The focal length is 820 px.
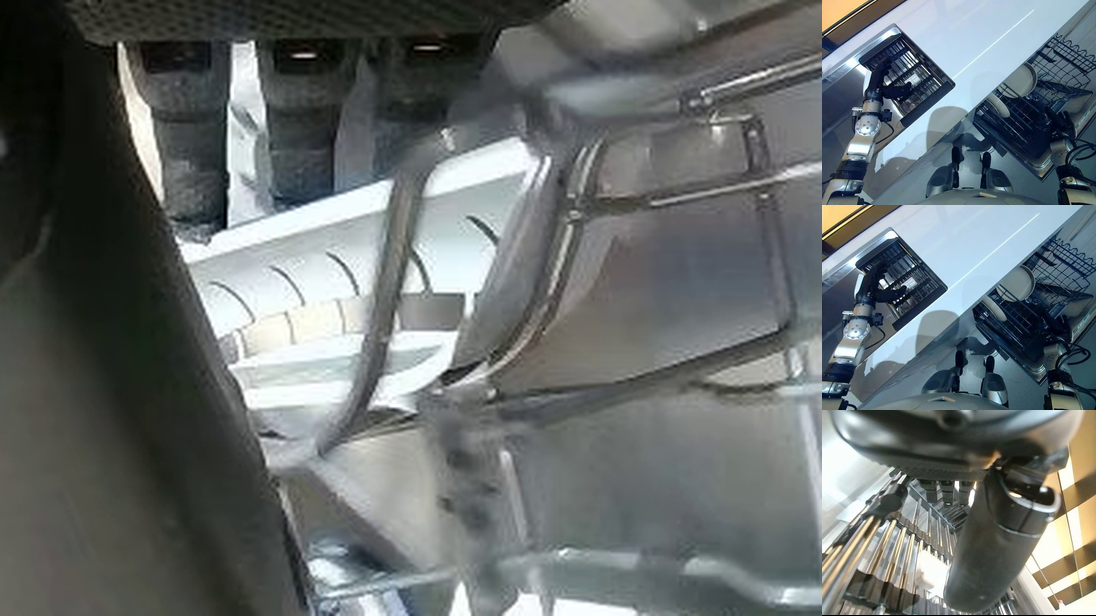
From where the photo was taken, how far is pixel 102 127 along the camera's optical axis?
0.063 meters

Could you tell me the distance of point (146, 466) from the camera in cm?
6.8

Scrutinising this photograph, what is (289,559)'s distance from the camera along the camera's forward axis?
9.9 centimetres

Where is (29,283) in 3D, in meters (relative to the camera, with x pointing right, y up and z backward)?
(-0.027, 0.002, -0.054)

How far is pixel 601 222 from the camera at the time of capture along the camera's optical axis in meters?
0.209

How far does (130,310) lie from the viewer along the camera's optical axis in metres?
0.065

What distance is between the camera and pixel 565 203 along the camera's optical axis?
199mm

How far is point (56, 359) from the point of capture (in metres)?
0.058

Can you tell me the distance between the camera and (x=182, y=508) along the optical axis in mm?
73

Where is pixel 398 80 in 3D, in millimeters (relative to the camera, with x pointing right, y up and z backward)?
(-2, 30, -117)

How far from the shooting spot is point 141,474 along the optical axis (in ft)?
0.221
